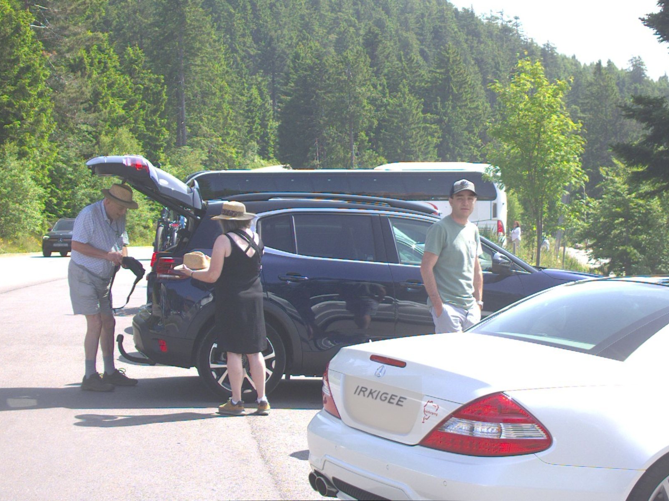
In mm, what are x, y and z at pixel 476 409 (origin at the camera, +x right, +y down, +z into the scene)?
(537, 599, 5421)

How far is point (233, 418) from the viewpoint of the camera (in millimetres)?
10591

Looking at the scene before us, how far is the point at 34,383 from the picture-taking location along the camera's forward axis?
12.4 metres

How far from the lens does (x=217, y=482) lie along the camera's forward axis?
8.17 meters

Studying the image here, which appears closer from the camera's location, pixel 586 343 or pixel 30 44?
pixel 586 343

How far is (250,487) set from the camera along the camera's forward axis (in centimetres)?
804

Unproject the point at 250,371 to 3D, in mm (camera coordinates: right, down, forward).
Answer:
(-620, 892, 10595)

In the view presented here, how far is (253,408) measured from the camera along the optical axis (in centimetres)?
1058

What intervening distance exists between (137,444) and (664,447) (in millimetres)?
4707

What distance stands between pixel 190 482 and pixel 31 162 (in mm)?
66468

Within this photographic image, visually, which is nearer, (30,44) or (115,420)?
(115,420)

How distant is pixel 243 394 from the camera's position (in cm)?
1057

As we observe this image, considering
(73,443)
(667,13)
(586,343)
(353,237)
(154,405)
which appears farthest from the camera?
(667,13)

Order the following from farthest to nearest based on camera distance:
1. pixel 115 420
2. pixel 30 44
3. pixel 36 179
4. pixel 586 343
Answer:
pixel 30 44, pixel 36 179, pixel 115 420, pixel 586 343

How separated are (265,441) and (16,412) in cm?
224

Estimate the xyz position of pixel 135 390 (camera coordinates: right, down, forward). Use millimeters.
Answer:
(-1678, 1178, 12070)

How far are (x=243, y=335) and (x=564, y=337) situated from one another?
5047 mm

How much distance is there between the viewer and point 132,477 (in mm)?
8330

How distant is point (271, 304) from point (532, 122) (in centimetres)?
1724

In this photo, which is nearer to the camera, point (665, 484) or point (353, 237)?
point (665, 484)

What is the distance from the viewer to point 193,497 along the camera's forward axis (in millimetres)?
7691

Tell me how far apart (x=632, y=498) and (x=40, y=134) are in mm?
75401

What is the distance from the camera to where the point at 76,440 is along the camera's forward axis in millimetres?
9515
